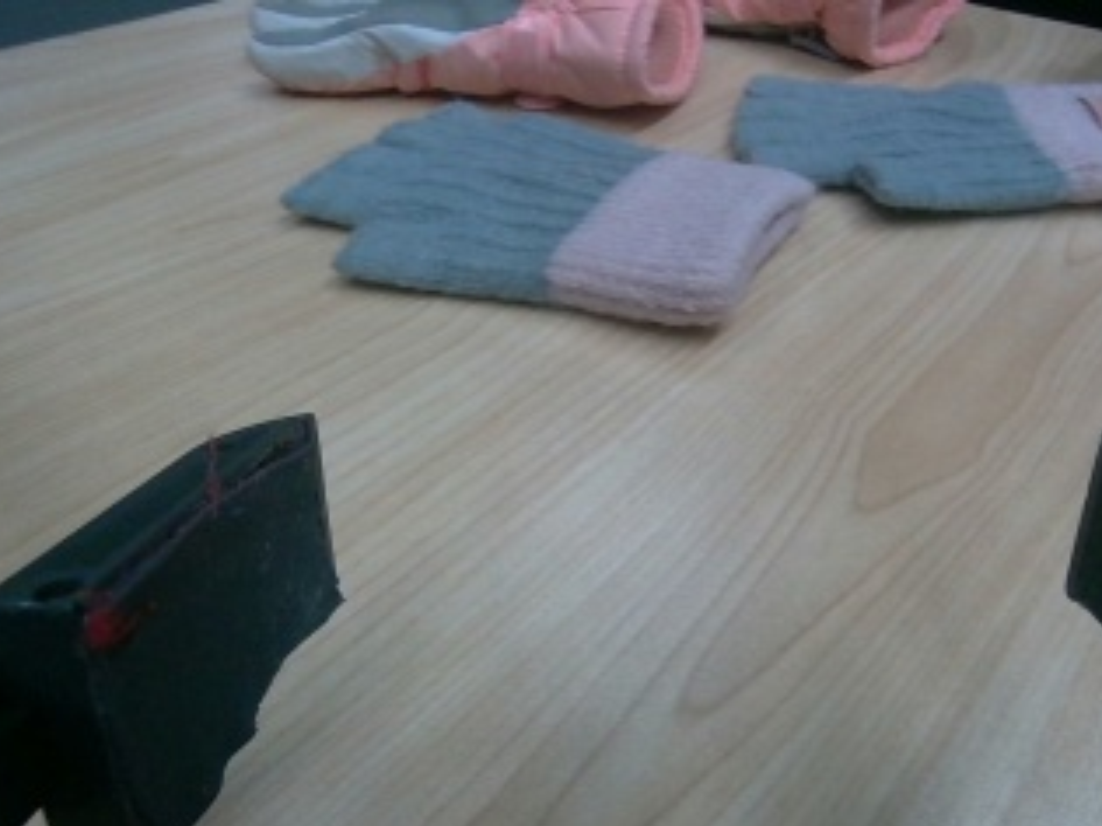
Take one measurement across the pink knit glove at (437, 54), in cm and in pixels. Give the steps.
True size ~ 19.0 cm
Endpoints: (250, 54), (697, 54)
Size in pixels = 697 - 250 = 447 px
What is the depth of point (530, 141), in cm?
26.8
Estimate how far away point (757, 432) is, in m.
0.176
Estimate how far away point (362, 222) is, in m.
0.237
